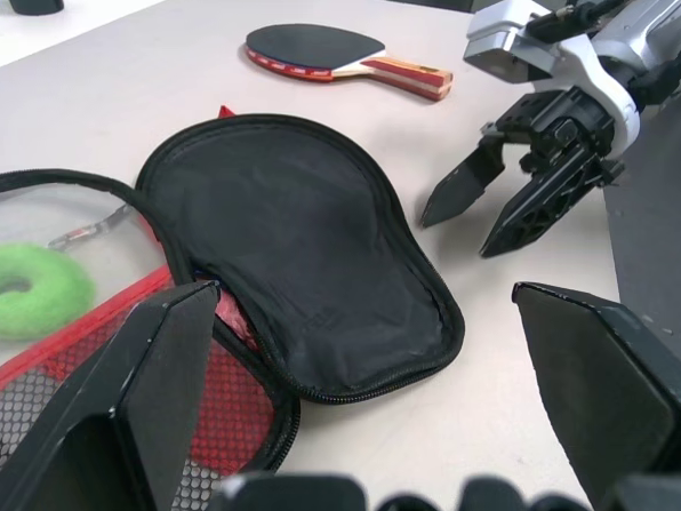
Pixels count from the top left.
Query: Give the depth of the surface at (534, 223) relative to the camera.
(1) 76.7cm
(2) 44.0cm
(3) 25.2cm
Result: 3
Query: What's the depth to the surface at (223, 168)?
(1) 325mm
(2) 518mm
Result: 1
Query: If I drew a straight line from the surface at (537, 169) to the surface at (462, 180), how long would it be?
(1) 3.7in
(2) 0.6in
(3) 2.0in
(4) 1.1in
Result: 3
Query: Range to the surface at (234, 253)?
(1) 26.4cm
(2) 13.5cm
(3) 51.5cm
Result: 1
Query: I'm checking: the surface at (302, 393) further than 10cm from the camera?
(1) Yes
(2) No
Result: 1
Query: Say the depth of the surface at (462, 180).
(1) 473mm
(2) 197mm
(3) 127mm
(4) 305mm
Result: 4
